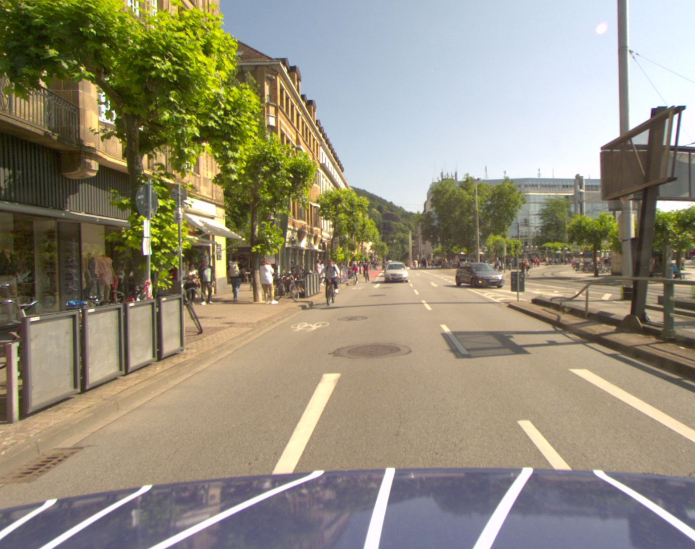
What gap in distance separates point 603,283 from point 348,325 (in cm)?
3366

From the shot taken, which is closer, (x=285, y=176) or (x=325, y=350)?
(x=325, y=350)

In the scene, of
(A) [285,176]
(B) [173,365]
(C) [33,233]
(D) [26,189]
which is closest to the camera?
(B) [173,365]

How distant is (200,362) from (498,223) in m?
73.2

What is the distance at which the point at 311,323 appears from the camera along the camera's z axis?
11.6 meters

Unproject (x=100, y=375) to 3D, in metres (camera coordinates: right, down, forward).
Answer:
(-2.96, 1.23, 5.38)

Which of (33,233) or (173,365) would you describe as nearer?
(173,365)

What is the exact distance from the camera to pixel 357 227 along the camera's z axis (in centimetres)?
3929

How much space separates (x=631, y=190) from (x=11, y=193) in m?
13.4

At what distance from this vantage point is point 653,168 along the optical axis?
6.66 m

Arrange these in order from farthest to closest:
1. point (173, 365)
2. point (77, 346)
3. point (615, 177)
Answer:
point (615, 177) → point (173, 365) → point (77, 346)

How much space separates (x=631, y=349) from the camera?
7408 mm

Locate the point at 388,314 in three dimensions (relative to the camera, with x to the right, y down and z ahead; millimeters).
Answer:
(1555, 1413, 14202)

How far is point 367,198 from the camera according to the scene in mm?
34867

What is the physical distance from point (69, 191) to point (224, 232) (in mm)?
7814

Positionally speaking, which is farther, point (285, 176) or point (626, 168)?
point (285, 176)

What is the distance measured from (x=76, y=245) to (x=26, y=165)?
2183mm

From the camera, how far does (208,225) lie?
1808cm

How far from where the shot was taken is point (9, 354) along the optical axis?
4.94 meters

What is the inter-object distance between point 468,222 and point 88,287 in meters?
64.7

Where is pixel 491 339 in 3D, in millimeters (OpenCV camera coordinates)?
(3542, 1570, 9453)

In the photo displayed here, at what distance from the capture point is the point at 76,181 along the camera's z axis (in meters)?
10.7

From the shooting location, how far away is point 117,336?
5628mm
